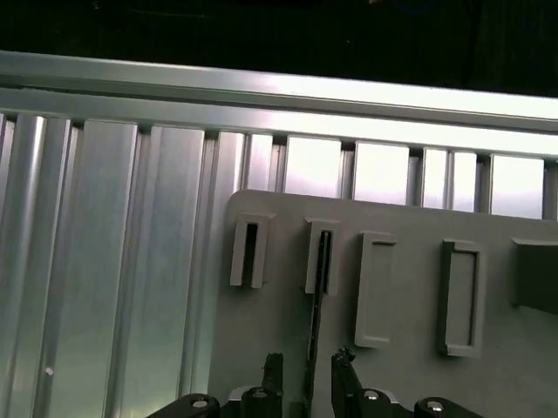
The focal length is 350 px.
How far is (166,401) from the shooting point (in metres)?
0.188

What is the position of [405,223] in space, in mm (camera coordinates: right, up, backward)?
(70, -5, -190)

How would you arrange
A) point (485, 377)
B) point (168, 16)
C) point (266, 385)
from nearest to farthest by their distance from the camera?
point (266, 385)
point (485, 377)
point (168, 16)

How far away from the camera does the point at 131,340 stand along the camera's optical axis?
0.627 feet

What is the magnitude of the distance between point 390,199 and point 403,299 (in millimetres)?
56

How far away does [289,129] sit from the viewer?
0.198 m

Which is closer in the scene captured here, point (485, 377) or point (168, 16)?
point (485, 377)

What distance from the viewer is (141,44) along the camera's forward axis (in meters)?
0.982

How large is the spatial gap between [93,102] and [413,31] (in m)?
1.062

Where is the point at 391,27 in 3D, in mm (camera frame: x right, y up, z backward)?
(332, 547, -1003)

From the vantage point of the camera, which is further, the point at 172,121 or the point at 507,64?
the point at 507,64

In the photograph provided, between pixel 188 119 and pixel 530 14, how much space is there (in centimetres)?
128.0

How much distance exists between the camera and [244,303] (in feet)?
0.616

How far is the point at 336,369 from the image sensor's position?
13.7cm

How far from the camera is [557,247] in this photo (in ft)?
0.535

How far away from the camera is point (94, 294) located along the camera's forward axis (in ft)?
0.629

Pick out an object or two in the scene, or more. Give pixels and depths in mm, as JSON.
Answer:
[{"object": "grey holder", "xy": [418, 374], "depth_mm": 186}]

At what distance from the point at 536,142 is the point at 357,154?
10.7 centimetres
